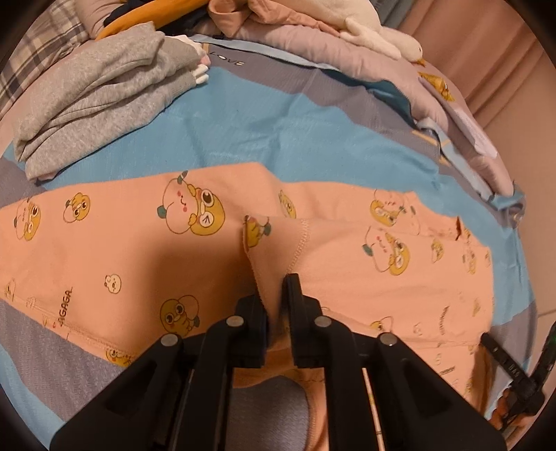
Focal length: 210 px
What's the camera's distance to pixel column 251, row 277? Answer in millimeters. No need to be exact. Just the number.
Answer:
122
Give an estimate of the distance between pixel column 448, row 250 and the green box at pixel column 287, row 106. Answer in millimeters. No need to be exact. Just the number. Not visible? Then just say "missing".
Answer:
missing
How far is pixel column 292, row 112 from where the picture was taken? Answer in millimeters. No need to be exact. Just the number.
Answer:
204
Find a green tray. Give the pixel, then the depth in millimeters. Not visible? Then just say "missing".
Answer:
missing
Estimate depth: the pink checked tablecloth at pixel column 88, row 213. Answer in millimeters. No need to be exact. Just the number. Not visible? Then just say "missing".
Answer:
missing
